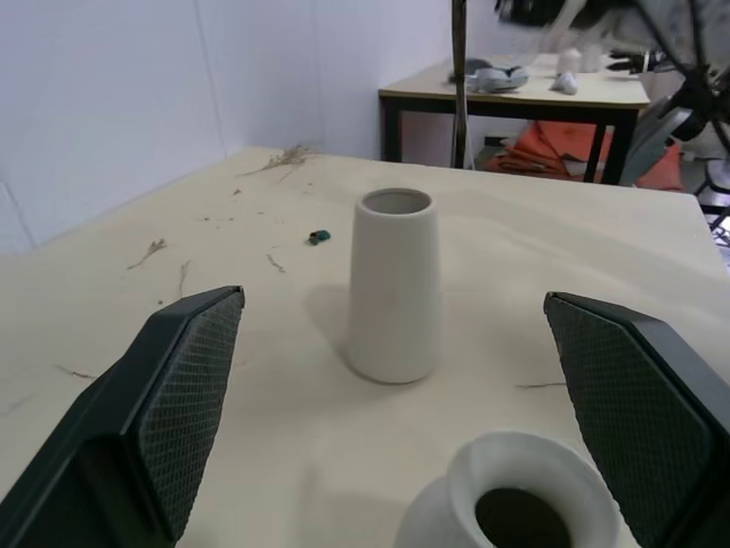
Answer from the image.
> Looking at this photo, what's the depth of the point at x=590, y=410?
Somewhere near 0.085 meters.
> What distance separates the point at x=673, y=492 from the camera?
Maybe 0.064 meters.
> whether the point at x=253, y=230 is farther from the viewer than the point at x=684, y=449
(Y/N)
Y
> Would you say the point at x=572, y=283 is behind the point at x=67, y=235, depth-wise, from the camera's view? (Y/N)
N
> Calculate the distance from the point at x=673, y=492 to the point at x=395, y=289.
It's about 0.232 meters.
